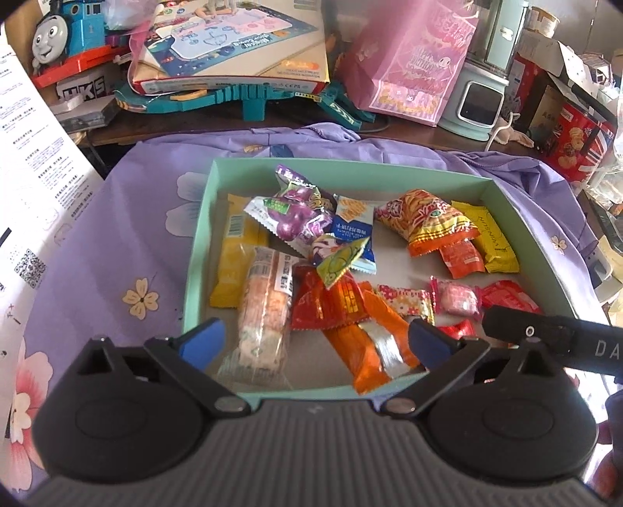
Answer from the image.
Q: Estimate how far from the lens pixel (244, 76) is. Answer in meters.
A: 0.381 m.
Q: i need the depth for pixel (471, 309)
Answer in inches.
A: 10.4 in.
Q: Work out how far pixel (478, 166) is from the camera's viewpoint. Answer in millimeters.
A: 503 mm.
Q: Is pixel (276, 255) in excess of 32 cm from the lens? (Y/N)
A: N.
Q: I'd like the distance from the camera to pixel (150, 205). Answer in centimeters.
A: 31.2 cm.
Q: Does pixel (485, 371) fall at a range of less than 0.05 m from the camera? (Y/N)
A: N.
